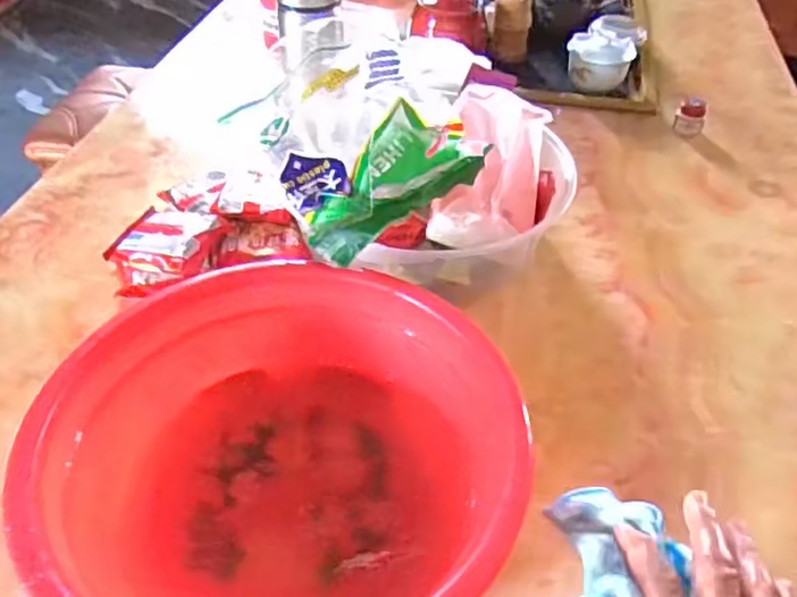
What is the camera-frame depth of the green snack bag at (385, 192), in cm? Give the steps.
Edges: (441, 131), (340, 266)
Real size parallel to the image plane ~ 14.2 cm
Size in the image = sqrt((441 - 340)**2 + (266 - 131)**2) = 169 px
Focal length ~ 710 px
Distance from the camera = focal length * real size / size in the image = 710 * 14.2 / 169 = 59.7 cm
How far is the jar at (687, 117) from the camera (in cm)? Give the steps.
Edges: (690, 97), (690, 137)
Real size parallel to the image plane ~ 5.1 cm
Size in the image = 137 - 97 = 40 px
Distance from the camera = focal length * real size / size in the image = 710 * 5.1 / 40 = 90.5 cm
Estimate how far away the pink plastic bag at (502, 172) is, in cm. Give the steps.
Edges: (497, 86), (462, 248)
Real size parallel to the image plane ~ 15.6 cm
Size in the image = sqrt((497 - 462)**2 + (248 - 86)**2) = 166 px
Distance from the camera = focal length * real size / size in the image = 710 * 15.6 / 166 = 66.7 cm
